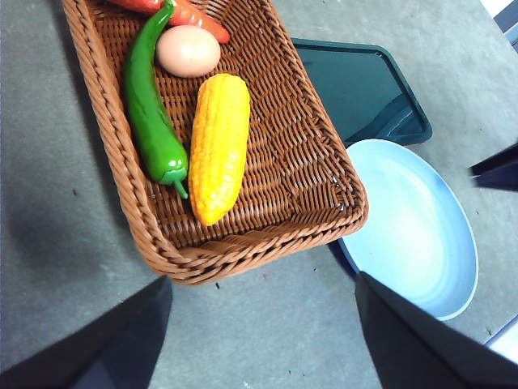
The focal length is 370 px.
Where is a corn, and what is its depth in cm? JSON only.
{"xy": [220, 127], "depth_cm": 28.9}
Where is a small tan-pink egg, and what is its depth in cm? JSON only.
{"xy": [188, 49], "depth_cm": 32.2}
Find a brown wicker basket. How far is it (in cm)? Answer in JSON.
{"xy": [303, 198], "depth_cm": 34.2}
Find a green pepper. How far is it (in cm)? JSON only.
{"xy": [163, 153], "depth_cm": 26.7}
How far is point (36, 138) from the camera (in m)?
0.279
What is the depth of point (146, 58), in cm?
29.9
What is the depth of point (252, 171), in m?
0.343
